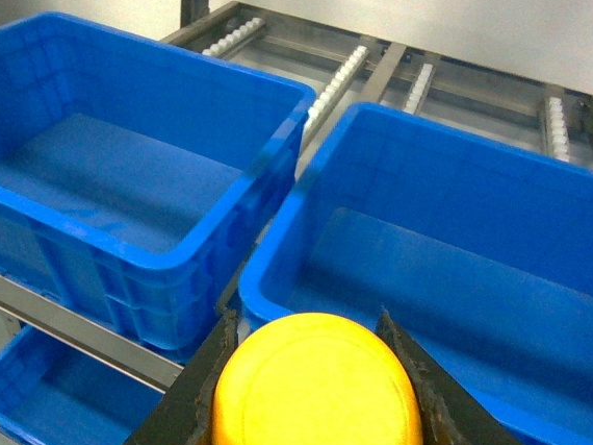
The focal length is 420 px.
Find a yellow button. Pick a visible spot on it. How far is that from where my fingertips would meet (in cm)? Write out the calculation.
Where the fingertips would meet: at (304, 330), depth ≈ 10.1 cm
Yellow button: at (315, 398), depth ≈ 6.9 cm
Ahead = object depth - fingertip depth = 6.9 - 10.1 = -3.2 cm
Right of the fingertips ≈ -0.1 cm
Down from the fingertips ≈ 0.4 cm
Distance = sqrt(ahead^2 + right^2 + down^2) = sqrt((-3.2)^2 + (-0.1)^2 + 0.4^2) = 3.2 cm
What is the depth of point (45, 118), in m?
0.648
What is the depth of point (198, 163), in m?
0.630
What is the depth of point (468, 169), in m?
0.481
